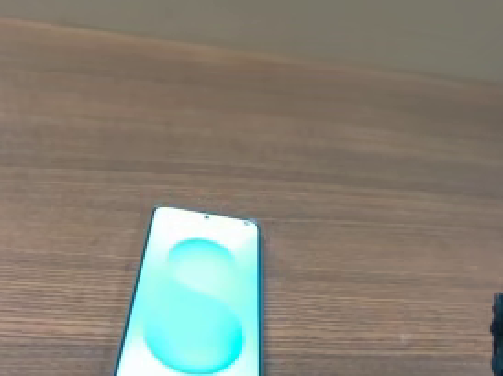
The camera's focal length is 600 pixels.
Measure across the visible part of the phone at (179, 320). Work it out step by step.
Actual span ≈ 6.8 cm
Opposite edges: (130, 315), (261, 330)
Span in pixels = √((261 - 130)² + (330 - 315)²) = 132 px
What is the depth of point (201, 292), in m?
0.325
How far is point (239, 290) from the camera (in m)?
0.332
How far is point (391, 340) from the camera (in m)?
0.332
